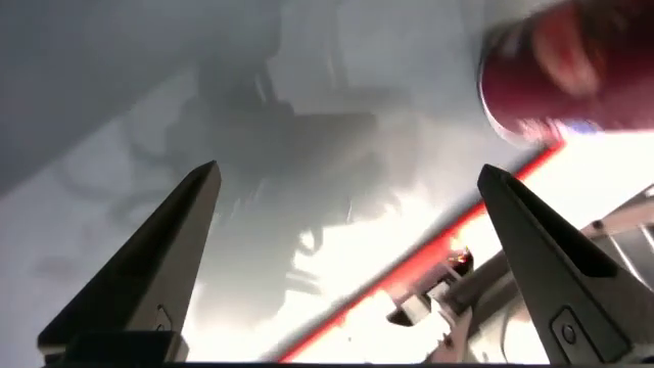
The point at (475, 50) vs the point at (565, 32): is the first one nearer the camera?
No

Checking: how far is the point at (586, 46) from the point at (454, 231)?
About 10.7 centimeters

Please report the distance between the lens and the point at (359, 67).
About 17.2 centimeters

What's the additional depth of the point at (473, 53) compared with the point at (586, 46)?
About 5.8 centimeters

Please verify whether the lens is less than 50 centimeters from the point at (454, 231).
Yes

